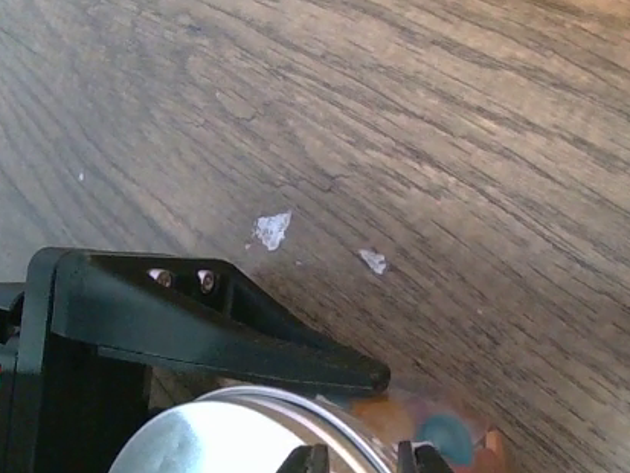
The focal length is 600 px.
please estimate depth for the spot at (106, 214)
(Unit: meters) 0.264 m
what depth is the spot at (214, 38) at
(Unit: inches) 9.1 in
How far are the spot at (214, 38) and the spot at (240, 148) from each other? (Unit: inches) 1.9 in
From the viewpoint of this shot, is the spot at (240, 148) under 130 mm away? nope
